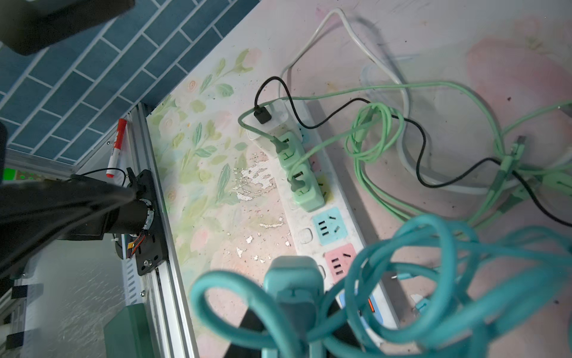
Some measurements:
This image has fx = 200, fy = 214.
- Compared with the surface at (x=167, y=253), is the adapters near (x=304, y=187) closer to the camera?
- Yes
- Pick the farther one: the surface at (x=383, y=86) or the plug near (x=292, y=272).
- The surface at (x=383, y=86)
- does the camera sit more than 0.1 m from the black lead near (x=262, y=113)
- Yes
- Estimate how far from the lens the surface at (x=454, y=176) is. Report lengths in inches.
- 8.9 in
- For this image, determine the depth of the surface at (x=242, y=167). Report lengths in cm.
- 34.9 cm
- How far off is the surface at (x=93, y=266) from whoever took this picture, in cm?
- 44.7 cm
